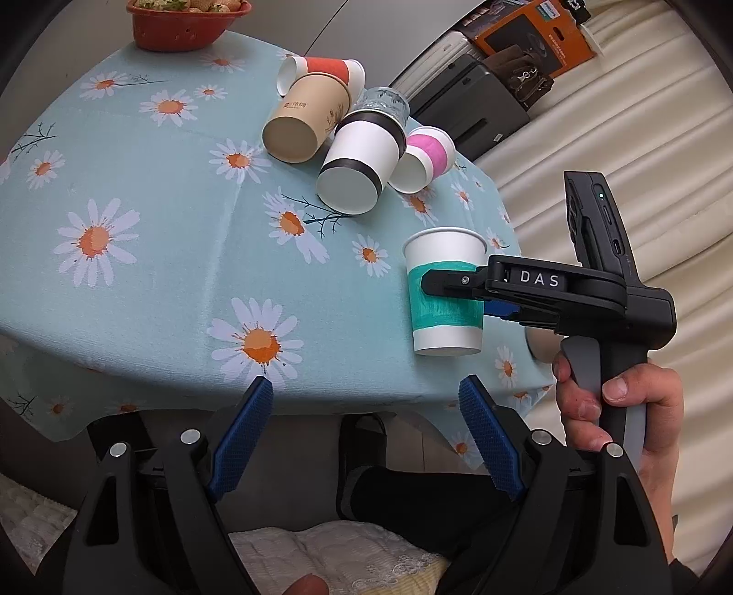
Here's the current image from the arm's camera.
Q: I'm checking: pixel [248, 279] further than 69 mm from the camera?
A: Yep.
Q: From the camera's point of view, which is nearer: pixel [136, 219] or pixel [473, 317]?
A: Pixel [136, 219].
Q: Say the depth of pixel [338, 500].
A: 513 mm.
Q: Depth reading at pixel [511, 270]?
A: 135 mm.
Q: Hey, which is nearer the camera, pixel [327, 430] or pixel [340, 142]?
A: Pixel [340, 142].
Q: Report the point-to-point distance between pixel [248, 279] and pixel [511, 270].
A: 157 mm.
